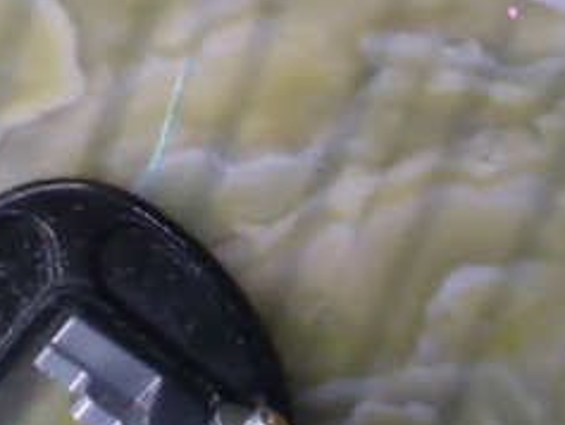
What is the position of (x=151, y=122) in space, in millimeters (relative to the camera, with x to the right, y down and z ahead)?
(-46, -31, 386)

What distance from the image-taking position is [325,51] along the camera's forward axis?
380 mm

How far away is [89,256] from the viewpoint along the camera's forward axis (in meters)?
0.381

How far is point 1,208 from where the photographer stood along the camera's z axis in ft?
1.259

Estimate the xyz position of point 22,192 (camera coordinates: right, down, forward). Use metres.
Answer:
(-0.090, -0.007, 0.383)

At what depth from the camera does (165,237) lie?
0.379 metres

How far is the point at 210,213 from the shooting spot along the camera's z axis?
15.42 inches

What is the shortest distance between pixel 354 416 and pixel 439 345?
0.141 ft

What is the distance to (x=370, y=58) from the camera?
14.95 inches

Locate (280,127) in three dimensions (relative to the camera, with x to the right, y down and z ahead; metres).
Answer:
(-0.001, -0.030, 0.385)

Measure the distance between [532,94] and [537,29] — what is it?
0.022m

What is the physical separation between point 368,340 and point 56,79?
0.145 meters

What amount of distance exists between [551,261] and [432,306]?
4.7 cm

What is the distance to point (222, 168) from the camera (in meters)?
0.389

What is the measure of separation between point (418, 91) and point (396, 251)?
2.30 inches

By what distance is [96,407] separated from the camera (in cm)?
35.8

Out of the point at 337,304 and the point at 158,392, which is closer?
the point at 158,392

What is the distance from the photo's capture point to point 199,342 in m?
0.384

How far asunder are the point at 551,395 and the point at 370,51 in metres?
0.147

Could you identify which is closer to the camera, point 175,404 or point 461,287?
point 175,404
